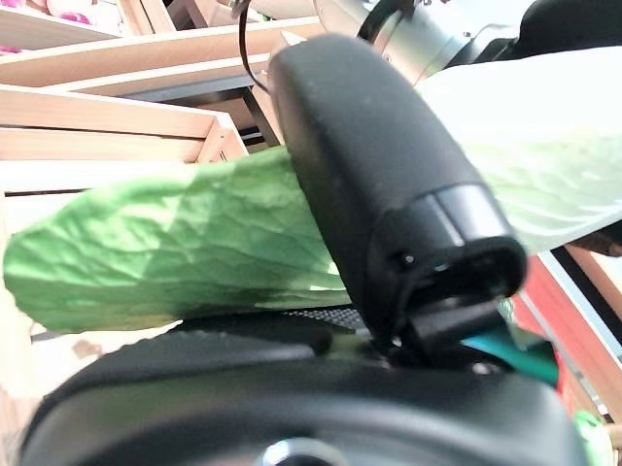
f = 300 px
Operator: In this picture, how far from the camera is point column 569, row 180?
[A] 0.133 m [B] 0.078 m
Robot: [B] 0.078 m
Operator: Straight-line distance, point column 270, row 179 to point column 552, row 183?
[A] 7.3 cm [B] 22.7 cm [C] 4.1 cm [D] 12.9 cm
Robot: [A] 7.3 cm
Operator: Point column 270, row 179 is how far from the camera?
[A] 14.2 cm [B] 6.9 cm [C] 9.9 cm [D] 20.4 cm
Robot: [B] 6.9 cm
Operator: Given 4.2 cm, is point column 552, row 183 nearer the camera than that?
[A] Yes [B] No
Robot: [B] No
